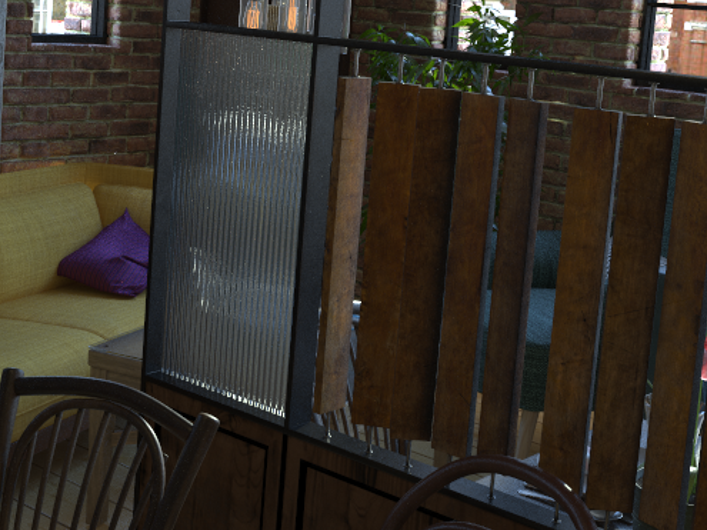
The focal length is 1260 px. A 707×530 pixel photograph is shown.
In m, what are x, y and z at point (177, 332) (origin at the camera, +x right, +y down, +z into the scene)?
(-0.29, 0.11, 2.13)

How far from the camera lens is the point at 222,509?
2072mm

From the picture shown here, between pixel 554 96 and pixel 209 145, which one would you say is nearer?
pixel 209 145

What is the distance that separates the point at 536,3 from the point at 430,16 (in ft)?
1.72

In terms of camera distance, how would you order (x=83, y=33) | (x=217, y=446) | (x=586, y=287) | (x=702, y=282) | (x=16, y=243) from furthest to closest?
(x=83, y=33) → (x=16, y=243) → (x=217, y=446) → (x=586, y=287) → (x=702, y=282)

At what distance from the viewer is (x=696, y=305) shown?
59.2 inches

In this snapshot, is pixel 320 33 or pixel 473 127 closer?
pixel 473 127

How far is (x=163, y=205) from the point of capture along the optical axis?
210 cm

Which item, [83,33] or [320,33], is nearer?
[320,33]

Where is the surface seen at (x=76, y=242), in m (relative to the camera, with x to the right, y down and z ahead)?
(-1.00, -0.08, 4.56)

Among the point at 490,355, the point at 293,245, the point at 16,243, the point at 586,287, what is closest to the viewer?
the point at 586,287

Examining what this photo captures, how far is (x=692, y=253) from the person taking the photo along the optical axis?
150 centimetres

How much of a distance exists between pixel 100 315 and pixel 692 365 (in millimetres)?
2896

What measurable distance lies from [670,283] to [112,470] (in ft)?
2.66

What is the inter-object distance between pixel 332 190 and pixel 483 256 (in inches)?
10.2

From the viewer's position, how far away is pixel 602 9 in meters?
4.83

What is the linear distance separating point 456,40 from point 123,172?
1.58 m

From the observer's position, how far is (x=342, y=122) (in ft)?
5.90

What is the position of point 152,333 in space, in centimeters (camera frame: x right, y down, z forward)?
(-34, 11, 214)

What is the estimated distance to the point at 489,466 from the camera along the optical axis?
5.45ft

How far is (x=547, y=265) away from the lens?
4575mm

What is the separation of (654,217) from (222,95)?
0.77 metres

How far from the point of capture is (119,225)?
4641mm
